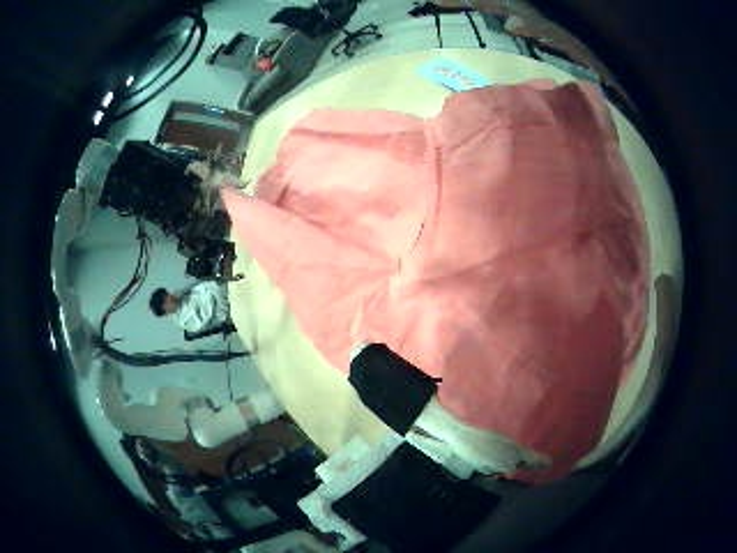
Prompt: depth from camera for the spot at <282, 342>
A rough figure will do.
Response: Somewhere near 13 inches.

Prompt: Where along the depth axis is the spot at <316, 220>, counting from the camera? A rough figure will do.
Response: Around 9 inches.

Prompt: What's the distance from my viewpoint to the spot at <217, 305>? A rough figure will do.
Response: It's roughly 42 inches from the lens.

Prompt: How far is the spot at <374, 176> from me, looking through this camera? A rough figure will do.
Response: 7 inches.

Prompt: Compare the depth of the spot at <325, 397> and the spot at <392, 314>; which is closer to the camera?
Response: The closer one is the spot at <392, 314>.

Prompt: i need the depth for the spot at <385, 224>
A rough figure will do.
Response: The spot at <385, 224> sits about 6 inches away.

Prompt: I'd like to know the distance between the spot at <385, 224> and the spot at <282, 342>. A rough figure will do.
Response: roughly 12 inches

